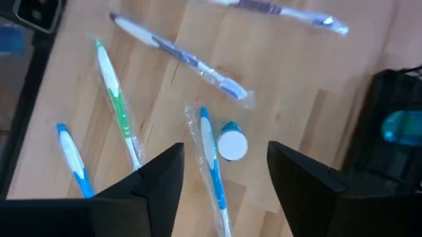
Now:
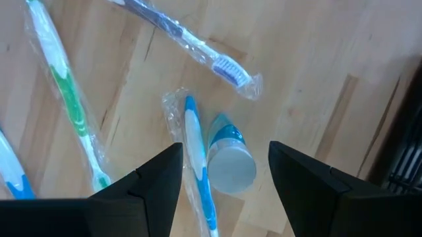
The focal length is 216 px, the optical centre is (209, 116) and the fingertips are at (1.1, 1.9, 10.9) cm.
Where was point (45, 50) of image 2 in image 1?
[105, 78]
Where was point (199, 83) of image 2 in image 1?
[210, 98]
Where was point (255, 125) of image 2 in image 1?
[252, 127]
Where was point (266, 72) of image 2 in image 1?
[258, 89]
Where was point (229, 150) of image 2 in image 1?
[229, 134]
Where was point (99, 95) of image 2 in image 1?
[140, 108]
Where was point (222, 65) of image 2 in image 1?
[226, 85]
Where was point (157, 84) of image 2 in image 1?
[180, 100]
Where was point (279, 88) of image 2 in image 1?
[268, 100]
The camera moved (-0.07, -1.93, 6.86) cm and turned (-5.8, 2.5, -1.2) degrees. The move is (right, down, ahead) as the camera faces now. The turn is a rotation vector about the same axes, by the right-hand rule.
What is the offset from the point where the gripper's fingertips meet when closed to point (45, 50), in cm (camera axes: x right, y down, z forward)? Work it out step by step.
Same point in image 1: (105, 78)
Lens distortion: small
Without the rotation = (105, 78) rotated by (5.8, -2.5, 1.2) degrees = (92, 51)
Parallax in x = 92 - 45 = 47 px
Pixels from centre = 92 - 209 = -117 px
Depth = (focal length × move right - pixels from centre × move ahead) / parallax = (216 × (-0.07) - (-117) × 6.86) / 47 = (-15.12 - (-802.62)) / 47 = 787.5 / 47 = 16.8 cm
Right of the camera ≈ -13.0 cm
Down from the camera ≈ -5.3 cm
Offset = (right, down, depth) - fingertips = (-13.0, -5.3, 16.8) - (1.1, 1.9, 10.9) = (-14.1, -7.2, 5.9) cm
Would the fingertips close on that exact spot? no
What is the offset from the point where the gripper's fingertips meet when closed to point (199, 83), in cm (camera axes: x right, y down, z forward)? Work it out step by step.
Same point in image 1: (210, 98)
Lens distortion: small
Without the rotation = (210, 98) rotated by (5.8, -2.5, 1.2) degrees = (201, 76)
Parallax in y = 76 - 83 = -7 px, too small to triangulate
Depth ≈ 18.0 cm
Right of the camera = (x - centre x) × depth / focal length = (199 - 209) × 18.0 / 216 = -0.8 cm
Down from the camera = (y - centre y) × depth / focal length = (83 - 116) × 18.0 / 216 = -2.8 cm
Offset = (right, down, depth) - fingertips = (-0.8, -2.8, 18.0) - (1.1, 1.9, 10.9) = (-1.9, -4.7, 7.1) cm
Would the fingertips close on that exact spot? no
